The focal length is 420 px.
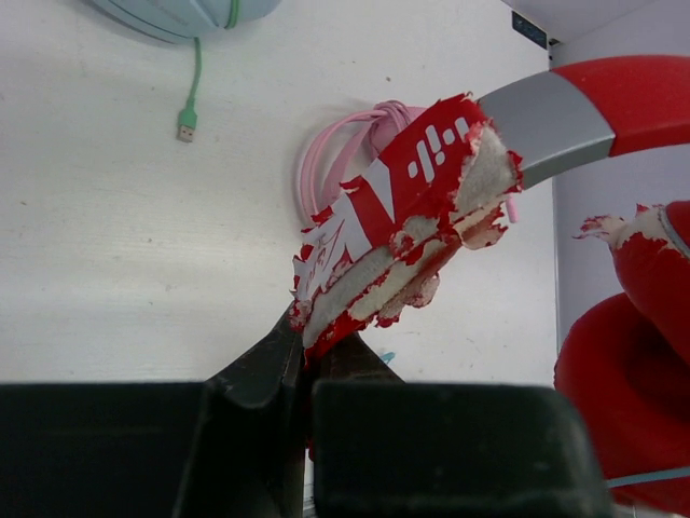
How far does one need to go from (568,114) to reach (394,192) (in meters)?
0.031

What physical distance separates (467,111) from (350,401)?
2.29 inches

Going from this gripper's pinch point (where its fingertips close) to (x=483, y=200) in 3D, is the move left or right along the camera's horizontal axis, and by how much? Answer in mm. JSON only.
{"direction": "right", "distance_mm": 29}

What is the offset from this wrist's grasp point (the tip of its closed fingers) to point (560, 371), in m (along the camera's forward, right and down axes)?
(0.011, 0.091, 0.025)

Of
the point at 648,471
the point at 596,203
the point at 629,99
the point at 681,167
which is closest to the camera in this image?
the point at 629,99

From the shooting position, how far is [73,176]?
34.2 cm

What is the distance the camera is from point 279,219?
0.446 m

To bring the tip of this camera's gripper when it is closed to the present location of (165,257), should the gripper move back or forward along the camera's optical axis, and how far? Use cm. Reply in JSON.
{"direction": "forward", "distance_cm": 23.0}

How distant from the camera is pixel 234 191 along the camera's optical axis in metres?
0.419

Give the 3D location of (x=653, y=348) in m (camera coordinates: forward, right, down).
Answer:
(0.141, 0.107, 0.029)

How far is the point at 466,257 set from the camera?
2.000ft

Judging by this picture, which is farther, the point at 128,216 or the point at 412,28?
the point at 412,28

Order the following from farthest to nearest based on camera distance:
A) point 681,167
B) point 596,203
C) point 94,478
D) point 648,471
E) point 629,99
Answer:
point 596,203
point 681,167
point 648,471
point 629,99
point 94,478

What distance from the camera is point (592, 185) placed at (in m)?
0.759

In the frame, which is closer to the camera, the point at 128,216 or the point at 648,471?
the point at 648,471

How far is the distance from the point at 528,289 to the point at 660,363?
0.593 meters

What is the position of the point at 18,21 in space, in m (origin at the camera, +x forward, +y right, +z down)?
(0.327, -0.248, -0.189)

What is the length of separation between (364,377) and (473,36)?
0.710m

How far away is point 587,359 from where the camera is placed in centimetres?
15.1

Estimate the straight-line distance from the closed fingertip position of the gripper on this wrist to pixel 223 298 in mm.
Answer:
279

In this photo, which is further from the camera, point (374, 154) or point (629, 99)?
point (374, 154)

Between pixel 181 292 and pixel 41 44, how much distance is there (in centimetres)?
22.8

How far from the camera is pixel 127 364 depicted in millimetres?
357

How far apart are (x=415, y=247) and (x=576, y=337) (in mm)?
117

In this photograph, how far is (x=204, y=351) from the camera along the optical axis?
0.394 metres

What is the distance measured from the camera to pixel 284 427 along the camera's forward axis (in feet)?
0.240

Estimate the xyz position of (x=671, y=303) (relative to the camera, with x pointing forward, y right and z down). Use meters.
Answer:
(0.116, 0.093, 0.011)
